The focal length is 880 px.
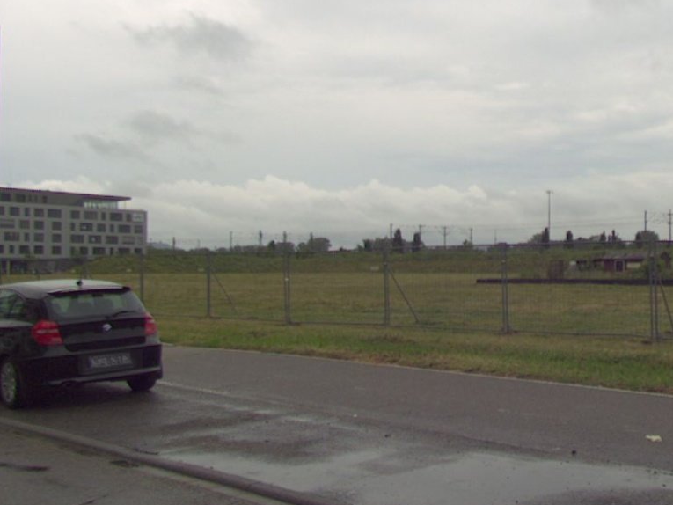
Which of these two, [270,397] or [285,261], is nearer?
[270,397]

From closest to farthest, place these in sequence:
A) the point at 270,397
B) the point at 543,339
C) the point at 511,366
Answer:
the point at 270,397 < the point at 511,366 < the point at 543,339

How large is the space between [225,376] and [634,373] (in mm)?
5855

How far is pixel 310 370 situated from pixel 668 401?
5801 mm

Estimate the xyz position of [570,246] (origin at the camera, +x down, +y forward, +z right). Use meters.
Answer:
(-0.11, 16.93, 4.64)

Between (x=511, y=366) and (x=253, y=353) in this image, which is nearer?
(x=511, y=366)

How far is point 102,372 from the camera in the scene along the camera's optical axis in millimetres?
10630

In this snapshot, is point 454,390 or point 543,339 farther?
point 543,339

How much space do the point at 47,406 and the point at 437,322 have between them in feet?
48.3

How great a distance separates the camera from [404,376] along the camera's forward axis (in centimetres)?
1235

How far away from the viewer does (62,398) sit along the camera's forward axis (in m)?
11.6

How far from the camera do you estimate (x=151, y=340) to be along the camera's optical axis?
11.2m

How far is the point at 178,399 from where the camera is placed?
440 inches

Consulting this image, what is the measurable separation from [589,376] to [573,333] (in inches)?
295

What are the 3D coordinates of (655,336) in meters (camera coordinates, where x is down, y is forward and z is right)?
(1.68, 17.20, 6.52)

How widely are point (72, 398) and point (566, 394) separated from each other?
20.0ft

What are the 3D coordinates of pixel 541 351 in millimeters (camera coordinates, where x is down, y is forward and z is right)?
(1646, 14588, 3492)

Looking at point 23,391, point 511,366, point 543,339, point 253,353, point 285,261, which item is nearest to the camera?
point 23,391

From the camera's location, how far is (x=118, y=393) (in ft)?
38.1

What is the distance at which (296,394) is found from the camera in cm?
1116

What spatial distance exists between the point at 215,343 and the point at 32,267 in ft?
57.5

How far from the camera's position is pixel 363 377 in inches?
484

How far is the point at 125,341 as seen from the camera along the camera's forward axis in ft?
35.3
